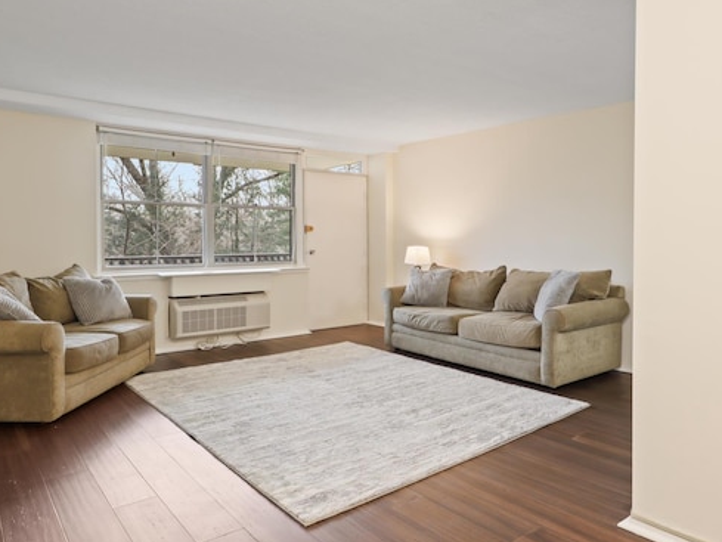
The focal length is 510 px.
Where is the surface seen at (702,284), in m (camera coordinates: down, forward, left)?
(0.05, 1.82, -1.28)

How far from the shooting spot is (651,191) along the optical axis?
1945 millimetres

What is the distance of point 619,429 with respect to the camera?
10.1 feet

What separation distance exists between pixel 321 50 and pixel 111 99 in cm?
232

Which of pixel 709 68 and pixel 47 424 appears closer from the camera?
pixel 709 68

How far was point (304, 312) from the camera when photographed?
652 centimetres

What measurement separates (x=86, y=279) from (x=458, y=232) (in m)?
3.79

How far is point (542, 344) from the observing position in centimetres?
389

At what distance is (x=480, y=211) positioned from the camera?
5714 mm

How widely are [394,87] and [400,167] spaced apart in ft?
8.86

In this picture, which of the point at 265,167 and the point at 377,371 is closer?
the point at 377,371

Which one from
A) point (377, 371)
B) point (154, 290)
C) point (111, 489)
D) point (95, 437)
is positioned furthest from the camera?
point (154, 290)

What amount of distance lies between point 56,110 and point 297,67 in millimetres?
2463

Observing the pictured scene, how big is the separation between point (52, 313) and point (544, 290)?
405 cm

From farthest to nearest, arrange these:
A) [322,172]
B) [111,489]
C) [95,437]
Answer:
[322,172] → [95,437] → [111,489]

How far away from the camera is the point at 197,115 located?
5169mm

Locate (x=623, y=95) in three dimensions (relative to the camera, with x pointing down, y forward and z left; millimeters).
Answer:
(-1500, 4128, -2244)

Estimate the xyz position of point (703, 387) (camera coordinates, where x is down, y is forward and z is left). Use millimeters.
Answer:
(434, 1835, -1278)

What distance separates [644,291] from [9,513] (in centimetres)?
279

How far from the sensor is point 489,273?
5.25 metres

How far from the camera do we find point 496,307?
493 cm

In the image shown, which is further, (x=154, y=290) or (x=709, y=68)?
(x=154, y=290)

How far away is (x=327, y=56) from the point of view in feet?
11.2
